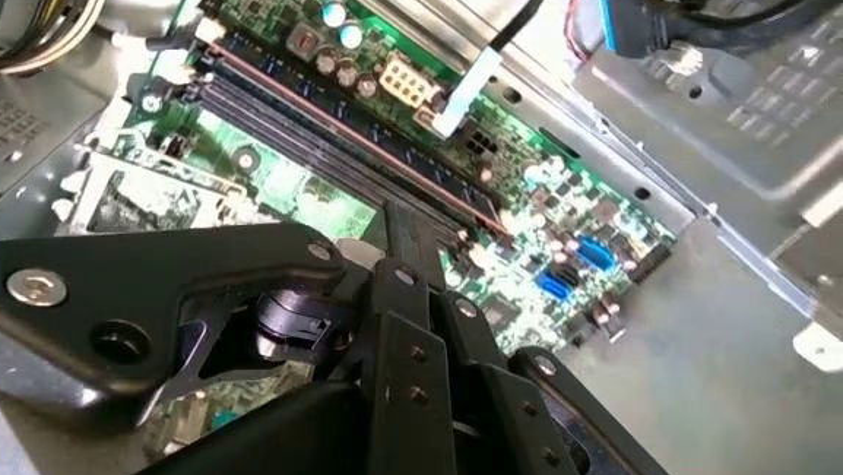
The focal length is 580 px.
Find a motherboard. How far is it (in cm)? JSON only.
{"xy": [295, 105], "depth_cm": 20.7}
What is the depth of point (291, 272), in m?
0.107
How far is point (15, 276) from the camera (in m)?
0.069
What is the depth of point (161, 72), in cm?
21.4
